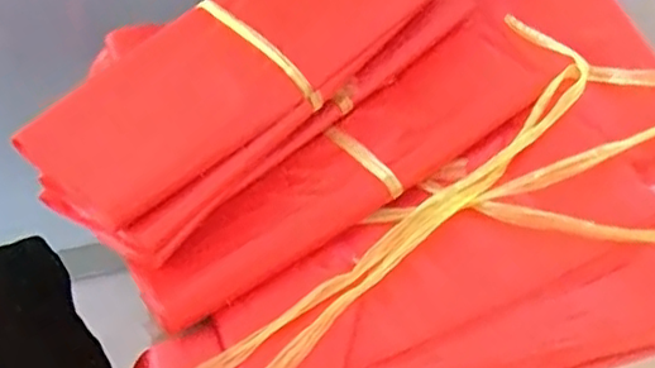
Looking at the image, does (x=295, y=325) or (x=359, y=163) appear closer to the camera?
(x=295, y=325)

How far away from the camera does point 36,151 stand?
494 mm

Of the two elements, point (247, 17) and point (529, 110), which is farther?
point (529, 110)

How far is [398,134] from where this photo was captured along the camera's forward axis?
23.04 inches

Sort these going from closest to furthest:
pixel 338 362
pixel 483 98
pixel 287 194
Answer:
pixel 338 362 → pixel 287 194 → pixel 483 98

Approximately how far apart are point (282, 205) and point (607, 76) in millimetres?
308

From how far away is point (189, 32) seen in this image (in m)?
0.546

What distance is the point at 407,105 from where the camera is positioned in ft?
1.976

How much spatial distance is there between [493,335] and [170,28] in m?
0.317

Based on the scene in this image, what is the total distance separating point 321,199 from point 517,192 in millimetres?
147

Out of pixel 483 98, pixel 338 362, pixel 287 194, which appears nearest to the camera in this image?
pixel 338 362

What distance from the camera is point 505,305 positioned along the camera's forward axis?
0.526 m

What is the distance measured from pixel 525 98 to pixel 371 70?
0.131m

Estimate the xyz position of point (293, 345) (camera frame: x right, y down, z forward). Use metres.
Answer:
(-0.022, 0.103, 0.483)

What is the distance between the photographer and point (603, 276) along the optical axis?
544mm

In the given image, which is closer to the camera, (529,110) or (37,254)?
(37,254)

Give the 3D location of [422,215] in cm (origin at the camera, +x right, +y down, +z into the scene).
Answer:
(6.8, 2.3, 54.5)

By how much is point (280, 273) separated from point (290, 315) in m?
0.032

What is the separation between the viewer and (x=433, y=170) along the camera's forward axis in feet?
1.914

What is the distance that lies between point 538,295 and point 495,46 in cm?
22.8

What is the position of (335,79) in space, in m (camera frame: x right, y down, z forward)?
(0.006, -0.082, 0.587)

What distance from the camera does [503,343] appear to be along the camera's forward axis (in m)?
0.515

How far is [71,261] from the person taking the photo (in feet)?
3.216
